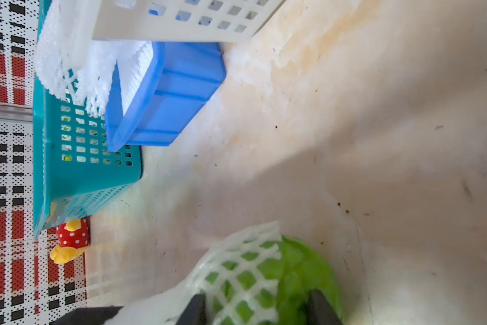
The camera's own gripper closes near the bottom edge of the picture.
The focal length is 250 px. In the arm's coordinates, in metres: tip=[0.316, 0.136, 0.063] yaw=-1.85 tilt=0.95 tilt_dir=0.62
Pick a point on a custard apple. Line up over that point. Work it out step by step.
Custard apple: at (306, 274)
Where the gripper would land: (253, 311)
Gap right in the picture: about 0.011 m
Gap up in the picture: about 0.012 m
Picture right, in the arm's axes = (cos(yaw), sin(yaw)) = (cos(-1.85), sin(-1.85)) = (-0.276, -0.961)
Picture up, in the arm's axes = (-sin(yaw), cos(yaw)) = (0.961, -0.276)
Move = gap right * picture right + gap up * picture up = 0.011 * (-0.276, -0.961) + 0.012 * (0.961, -0.276) = (0.008, -0.014) m
Target = tip + move = (0.316, 0.136) + (0.008, -0.014) = (0.324, 0.122) m
Length of the move = sqrt(0.008^2 + (-0.014)^2) = 0.016 m
Lined up to begin with (within 0.02 m)? 0.016 < 0.02, so yes
